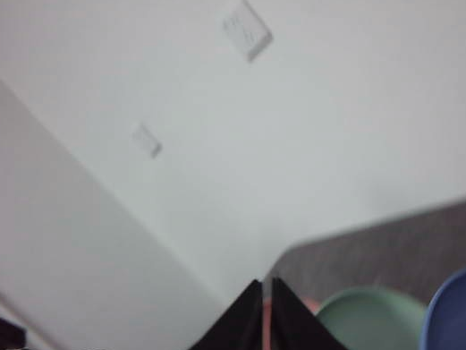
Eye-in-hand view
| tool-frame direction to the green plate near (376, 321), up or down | Down. |
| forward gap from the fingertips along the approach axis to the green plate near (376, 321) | 27.4cm. |
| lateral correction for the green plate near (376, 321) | Right 12.7cm. |
